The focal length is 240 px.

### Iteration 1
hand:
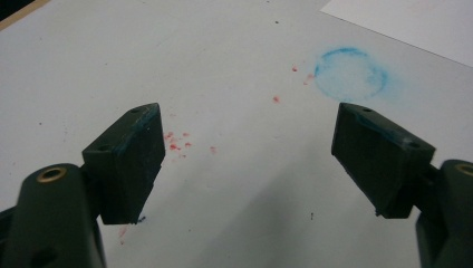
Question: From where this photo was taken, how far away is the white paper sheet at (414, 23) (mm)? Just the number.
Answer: 178


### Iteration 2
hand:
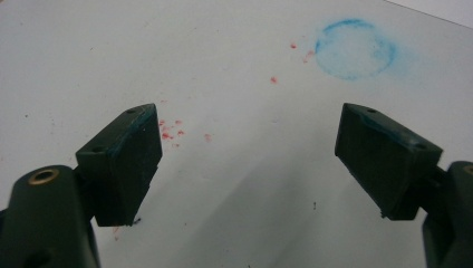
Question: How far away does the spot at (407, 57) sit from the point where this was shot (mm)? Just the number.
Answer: 141


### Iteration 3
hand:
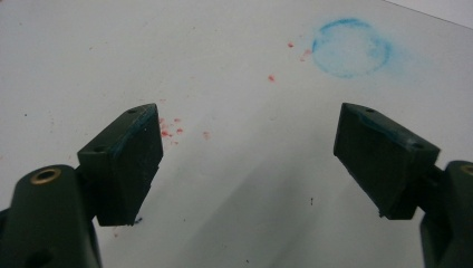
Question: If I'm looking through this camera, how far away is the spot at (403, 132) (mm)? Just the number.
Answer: 75

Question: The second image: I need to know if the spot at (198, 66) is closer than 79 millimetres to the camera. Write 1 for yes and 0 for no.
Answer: 0

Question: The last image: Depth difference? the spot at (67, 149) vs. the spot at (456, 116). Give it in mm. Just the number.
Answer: 47

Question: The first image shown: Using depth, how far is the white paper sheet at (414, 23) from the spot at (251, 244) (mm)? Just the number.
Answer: 194

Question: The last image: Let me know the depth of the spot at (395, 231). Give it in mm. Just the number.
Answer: 106

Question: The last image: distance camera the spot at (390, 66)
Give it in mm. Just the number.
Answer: 142

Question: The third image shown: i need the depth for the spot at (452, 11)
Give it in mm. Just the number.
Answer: 148

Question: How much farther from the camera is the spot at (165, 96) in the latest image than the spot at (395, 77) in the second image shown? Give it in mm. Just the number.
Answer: 33

